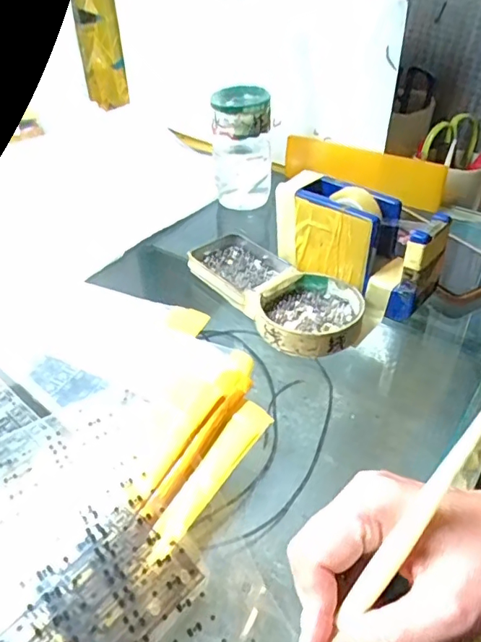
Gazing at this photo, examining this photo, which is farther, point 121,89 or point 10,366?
point 121,89

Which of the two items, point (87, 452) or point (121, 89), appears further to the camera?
point (121, 89)

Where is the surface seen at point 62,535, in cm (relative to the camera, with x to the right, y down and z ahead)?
(-8.6, 10.3, 24.6)

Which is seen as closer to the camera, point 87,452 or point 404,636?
point 404,636

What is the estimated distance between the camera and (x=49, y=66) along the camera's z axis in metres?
0.661

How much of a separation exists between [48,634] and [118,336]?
0.194 meters

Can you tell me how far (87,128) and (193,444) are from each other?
0.561m

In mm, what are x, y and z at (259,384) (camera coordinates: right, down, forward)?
(22, 73, 588)

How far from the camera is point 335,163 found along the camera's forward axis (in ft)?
2.010

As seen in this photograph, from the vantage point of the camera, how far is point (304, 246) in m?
0.437

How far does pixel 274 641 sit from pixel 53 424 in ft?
0.537

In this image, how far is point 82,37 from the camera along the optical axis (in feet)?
2.421

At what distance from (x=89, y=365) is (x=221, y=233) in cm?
31.0

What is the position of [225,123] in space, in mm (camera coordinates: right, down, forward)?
(-15, -197, 513)

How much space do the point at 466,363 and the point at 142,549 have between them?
1.601 ft

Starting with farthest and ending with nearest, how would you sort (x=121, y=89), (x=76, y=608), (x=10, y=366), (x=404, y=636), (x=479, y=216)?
(x=121, y=89) > (x=479, y=216) > (x=10, y=366) > (x=76, y=608) > (x=404, y=636)

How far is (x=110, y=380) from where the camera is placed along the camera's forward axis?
325 millimetres

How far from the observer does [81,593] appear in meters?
0.230

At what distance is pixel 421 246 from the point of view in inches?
14.26

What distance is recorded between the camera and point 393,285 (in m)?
0.405

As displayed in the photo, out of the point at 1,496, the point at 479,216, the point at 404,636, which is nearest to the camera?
the point at 404,636

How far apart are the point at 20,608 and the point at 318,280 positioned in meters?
0.311

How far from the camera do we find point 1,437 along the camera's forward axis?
0.961 ft
